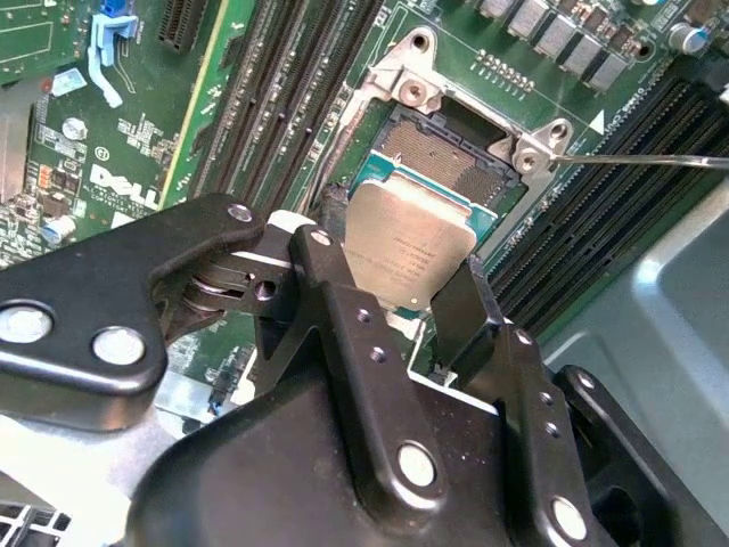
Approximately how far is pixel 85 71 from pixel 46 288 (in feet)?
0.393

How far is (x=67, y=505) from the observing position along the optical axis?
0.055 m

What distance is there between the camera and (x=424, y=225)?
14.1cm

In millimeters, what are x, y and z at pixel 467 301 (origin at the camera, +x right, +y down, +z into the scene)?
(32, 9, 138)

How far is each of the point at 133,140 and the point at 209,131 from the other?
33mm

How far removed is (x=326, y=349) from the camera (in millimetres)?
80

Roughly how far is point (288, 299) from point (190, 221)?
0.097 feet

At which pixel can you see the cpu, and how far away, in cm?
(409, 239), 14.4 cm

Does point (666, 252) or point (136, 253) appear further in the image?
point (666, 252)

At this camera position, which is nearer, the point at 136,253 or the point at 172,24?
the point at 136,253

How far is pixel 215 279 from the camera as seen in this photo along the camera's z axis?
10.0 centimetres

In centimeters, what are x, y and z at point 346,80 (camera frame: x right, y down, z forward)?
(-0.5, -6.2, 14.5)

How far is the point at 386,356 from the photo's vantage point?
78 mm

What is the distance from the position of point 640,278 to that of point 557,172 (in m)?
0.059

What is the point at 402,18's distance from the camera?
0.136 meters

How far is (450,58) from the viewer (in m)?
0.142

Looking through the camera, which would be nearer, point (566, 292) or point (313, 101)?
point (313, 101)

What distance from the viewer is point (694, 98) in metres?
0.141
